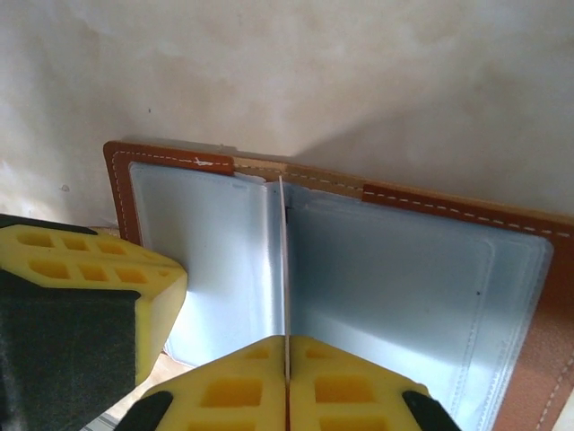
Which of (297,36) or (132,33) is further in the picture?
(132,33)

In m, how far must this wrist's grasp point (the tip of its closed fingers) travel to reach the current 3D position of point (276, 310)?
0.033

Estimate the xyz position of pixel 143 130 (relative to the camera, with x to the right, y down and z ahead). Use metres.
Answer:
(-0.053, -0.033, 0.129)

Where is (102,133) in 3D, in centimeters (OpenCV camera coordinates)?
(-7.3, -3.4, 13.9)

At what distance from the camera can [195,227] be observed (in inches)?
4.96

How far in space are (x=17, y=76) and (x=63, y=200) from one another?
2.20 inches

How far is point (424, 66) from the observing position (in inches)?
3.26

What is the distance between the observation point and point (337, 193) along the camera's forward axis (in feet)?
0.333

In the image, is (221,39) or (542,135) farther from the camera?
(221,39)

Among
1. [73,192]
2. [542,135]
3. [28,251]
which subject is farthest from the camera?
[73,192]

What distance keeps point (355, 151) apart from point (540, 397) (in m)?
0.087

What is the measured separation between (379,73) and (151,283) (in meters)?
0.093

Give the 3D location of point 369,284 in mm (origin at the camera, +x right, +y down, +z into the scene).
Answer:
(25, 20, 107)

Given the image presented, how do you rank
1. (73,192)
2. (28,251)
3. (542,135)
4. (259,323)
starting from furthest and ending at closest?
(73,192) > (259,323) > (28,251) > (542,135)

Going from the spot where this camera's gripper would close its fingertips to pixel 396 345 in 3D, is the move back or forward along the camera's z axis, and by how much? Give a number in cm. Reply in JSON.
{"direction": "forward", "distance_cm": 1.8}

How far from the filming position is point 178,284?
0.129 meters

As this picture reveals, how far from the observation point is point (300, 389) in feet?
0.211

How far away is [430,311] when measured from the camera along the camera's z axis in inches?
4.03

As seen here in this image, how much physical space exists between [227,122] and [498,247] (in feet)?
0.279

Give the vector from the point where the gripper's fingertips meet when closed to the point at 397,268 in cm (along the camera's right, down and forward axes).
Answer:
(3.1, -2.1, 0.8)

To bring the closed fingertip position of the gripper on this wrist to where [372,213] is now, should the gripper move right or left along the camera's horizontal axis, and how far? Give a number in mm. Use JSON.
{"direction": "right", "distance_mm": 23}

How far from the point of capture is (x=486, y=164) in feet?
0.280

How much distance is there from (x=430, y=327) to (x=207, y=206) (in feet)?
0.262

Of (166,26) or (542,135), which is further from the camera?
(166,26)

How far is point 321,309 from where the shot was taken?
0.118m

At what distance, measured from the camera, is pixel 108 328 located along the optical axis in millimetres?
98

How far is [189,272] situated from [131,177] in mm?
43
